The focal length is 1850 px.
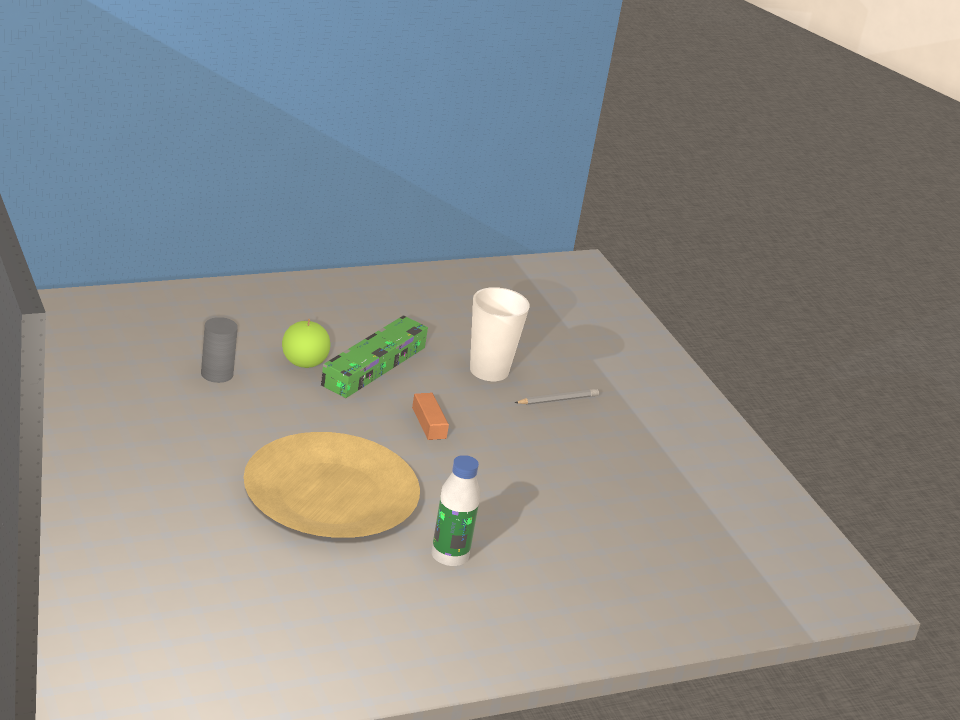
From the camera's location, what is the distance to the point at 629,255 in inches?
170.67

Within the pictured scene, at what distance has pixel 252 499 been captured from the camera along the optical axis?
226.0cm

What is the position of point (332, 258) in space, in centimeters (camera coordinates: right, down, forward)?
(-23.3, -16.0, 291.8)

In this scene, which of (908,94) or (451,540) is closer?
(451,540)

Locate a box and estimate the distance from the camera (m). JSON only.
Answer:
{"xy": [373, 356], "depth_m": 2.544}

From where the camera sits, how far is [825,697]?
3.103 meters

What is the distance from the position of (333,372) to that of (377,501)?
25.6cm

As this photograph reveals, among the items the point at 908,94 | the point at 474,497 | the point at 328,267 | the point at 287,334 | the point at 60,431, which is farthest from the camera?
the point at 908,94

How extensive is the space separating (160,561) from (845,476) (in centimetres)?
187.1

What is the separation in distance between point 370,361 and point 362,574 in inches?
16.44

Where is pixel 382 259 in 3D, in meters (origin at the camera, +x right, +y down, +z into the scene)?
(-0.156, -0.161, 2.956)

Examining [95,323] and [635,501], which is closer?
[635,501]

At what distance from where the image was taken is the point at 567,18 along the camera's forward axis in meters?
2.841

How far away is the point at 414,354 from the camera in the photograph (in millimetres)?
2632

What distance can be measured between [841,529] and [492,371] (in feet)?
3.895

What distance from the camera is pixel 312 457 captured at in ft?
7.788

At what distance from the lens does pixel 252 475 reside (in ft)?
7.566

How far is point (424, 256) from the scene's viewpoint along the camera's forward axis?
2.985m

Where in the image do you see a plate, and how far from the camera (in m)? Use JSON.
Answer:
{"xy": [331, 484], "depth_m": 2.336}
